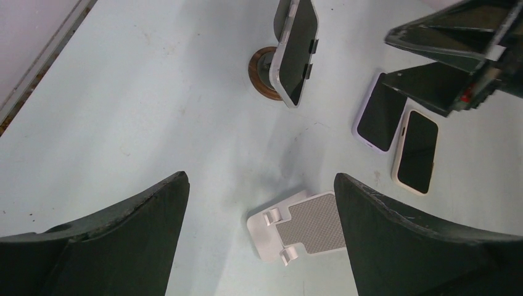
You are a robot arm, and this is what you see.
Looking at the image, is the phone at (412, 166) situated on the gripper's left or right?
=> Right!
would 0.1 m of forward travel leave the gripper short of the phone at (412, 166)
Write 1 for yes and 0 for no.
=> 1
